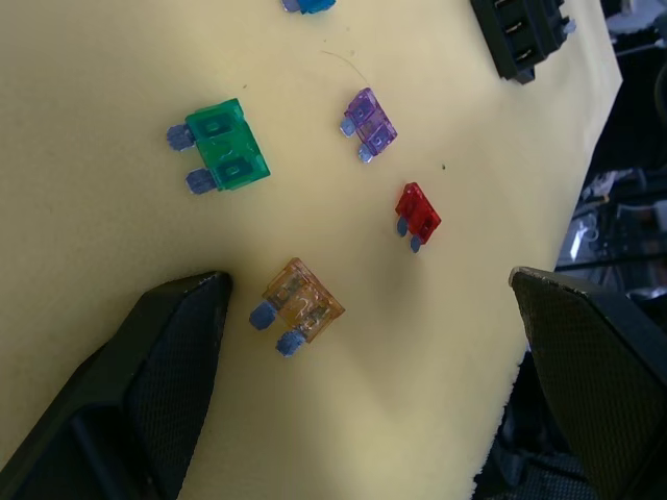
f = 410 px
Operator: How distant is pixel (113, 230) from pixel (617, 339) (centimetres)? Leave out the unit.
Robot: 8.9
Operator: Would you say pixel (56, 353) is behind pixel (464, 376), depth-wise, from the camera's view? (Y/N)
Robot: N
Operator: In this picture, how far from the camera is pixel (113, 230) (centimetres)? Leave out the unit.
Robot: 7.6
Operator: What is the distance between the camera and pixel (617, 339) (centimetres)? Leave out the unit.
Robot: 6.4
